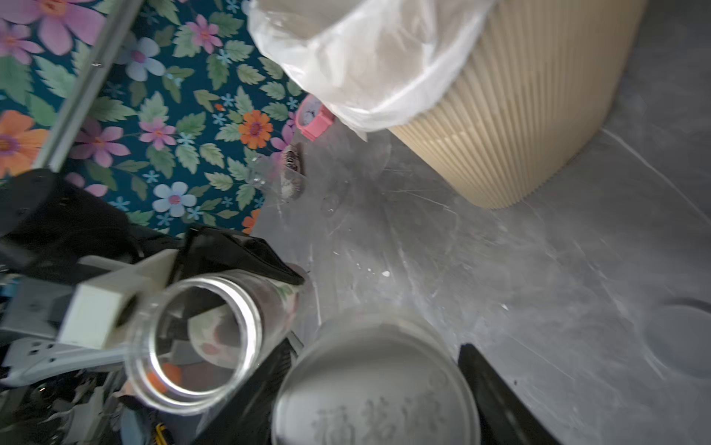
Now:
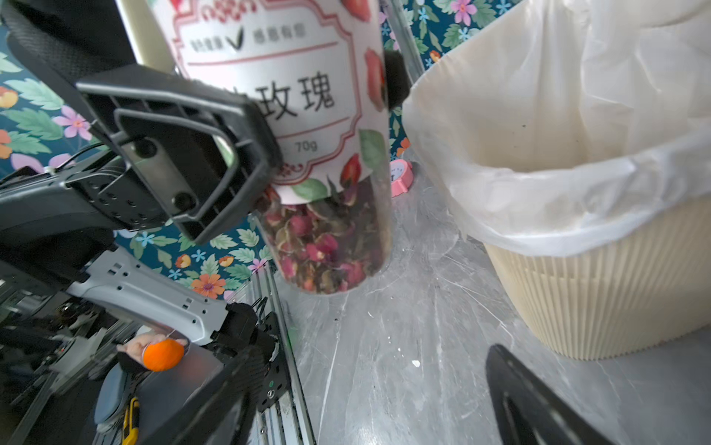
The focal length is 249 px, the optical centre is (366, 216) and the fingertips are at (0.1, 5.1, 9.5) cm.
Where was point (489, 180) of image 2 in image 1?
[316, 49]
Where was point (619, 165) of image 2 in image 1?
out of view
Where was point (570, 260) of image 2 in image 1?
[447, 112]
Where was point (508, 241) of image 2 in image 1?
[380, 116]
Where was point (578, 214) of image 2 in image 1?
[417, 50]
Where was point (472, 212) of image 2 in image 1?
[329, 98]
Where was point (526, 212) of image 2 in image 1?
[367, 71]
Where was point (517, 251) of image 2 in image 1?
[394, 124]
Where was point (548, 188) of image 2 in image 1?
[367, 29]
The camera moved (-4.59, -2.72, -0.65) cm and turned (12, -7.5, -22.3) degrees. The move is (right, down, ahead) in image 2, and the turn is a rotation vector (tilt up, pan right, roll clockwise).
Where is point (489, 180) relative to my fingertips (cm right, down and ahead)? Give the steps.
In image 1: (316, 49)
Lens distortion: small
Corrected for the turn = (316, 49) rotated by (-12, 7.5, 22.3) degrees = (402, 116)
Parallax in x = 402 - 489 = -87 px
Pixels from centre = 402 - 366 = 36 px
Depth = (focal length × move right - pixels from centre × move ahead) / parallax = (249 × (-4.59) - 36 × (-0.65)) / (-87) = (-1142.91 - (-23.4)) / (-87) = -1119.51 / (-87) = 12.9 cm
Right of the camera = (x - centre x) × depth / focal length = (489 - 366) × 12.9 / 249 = 6.4 cm
Down from the camera = (y - centre y) × depth / focal length = (180 - 216) × 12.9 / 249 = -1.9 cm
From the fingertips = (right, down, depth) - fingertips = (6.4, -1.9, 12.9) - (0.1, 5.1, 9.5) = (6.3, -7.0, 3.4) cm
Is that point where the fingertips would close? no
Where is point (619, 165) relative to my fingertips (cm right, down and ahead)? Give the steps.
In image 1: out of view, so can't triangulate
Depth ≈ 9.8 cm
Right of the camera = (x - centre x) × depth / focal length = (619 - 366) × 9.8 / 249 = 10.0 cm
Down from the camera = (y - centre y) × depth / focal length = (165 - 216) × 9.8 / 249 = -2.0 cm
From the fingertips = (right, down, depth) - fingertips = (10.0, -2.0, 9.8) - (0.1, 5.1, 9.5) = (9.9, -7.1, 0.3) cm
Is that point where the fingertips would close? no
